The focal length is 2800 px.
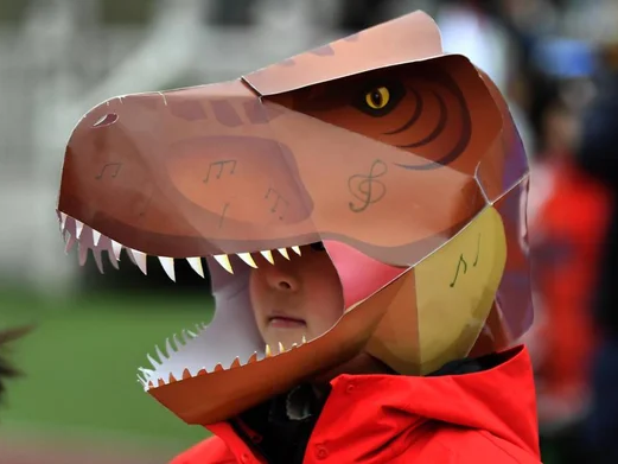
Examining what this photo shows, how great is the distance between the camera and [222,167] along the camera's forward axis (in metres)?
4.75

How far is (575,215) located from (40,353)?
6.35 metres

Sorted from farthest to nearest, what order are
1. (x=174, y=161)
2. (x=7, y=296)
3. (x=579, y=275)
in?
(x=7, y=296) → (x=579, y=275) → (x=174, y=161)

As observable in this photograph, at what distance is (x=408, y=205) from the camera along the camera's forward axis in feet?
16.0

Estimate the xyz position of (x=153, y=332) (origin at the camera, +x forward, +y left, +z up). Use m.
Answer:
(20.96, 1.16, -0.76)

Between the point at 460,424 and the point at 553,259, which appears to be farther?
the point at 553,259

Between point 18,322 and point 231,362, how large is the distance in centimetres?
1573

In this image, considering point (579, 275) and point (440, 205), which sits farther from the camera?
point (579, 275)

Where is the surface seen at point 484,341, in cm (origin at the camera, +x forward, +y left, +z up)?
(514, -32, -20)

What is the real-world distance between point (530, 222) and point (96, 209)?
10454 millimetres

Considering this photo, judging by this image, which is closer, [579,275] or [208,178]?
[208,178]

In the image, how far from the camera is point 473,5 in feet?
59.0

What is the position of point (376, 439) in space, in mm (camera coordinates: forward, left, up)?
(4805, -116, -356)

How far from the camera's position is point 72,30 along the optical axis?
26.9 m

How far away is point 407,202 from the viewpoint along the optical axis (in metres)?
4.89

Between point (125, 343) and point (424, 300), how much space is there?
52.1 feet

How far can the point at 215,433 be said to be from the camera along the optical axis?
506 centimetres

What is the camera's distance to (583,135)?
386 inches

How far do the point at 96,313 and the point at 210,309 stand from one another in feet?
3.58

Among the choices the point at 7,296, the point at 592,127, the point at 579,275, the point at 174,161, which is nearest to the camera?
the point at 174,161

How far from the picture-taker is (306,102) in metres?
4.94

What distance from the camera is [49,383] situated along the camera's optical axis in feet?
60.5

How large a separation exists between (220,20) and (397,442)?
23.0m
